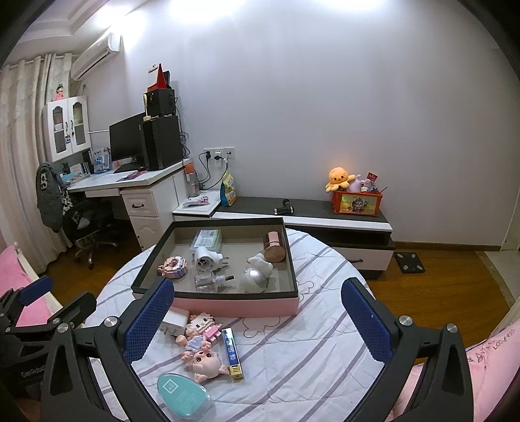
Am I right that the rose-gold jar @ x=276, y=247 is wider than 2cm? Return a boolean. True
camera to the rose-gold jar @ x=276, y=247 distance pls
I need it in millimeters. ~396mm.
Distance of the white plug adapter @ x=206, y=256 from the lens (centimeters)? ~35.9cm.
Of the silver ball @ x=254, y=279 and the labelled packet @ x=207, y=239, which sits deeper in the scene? The labelled packet.
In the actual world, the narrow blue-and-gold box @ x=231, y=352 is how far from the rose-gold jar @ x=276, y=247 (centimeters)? ~22.2cm.
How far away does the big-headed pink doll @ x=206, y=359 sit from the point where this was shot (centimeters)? ~20.8cm.
